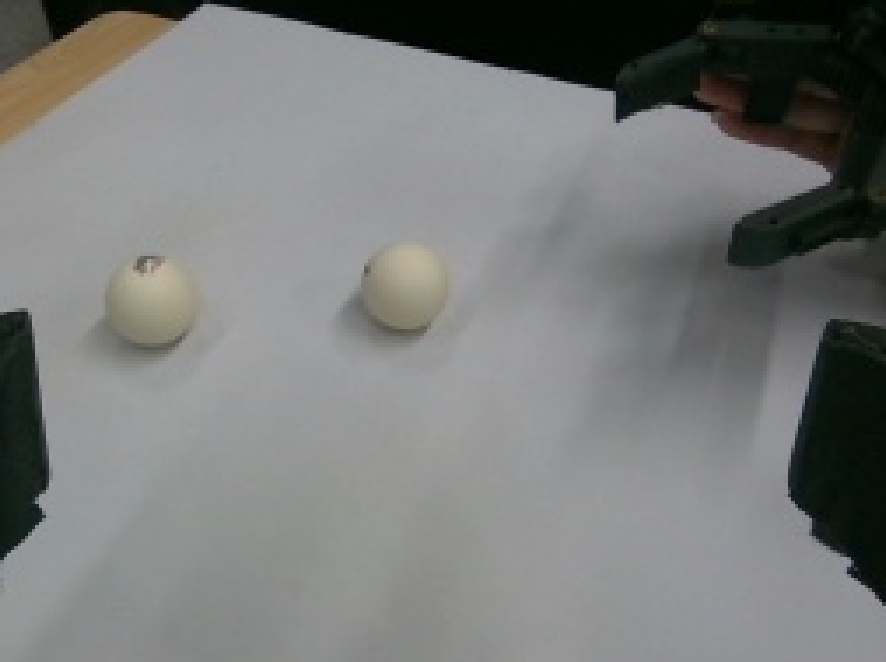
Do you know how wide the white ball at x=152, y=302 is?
3.9 centimeters
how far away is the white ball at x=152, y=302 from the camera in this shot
32.4 centimeters
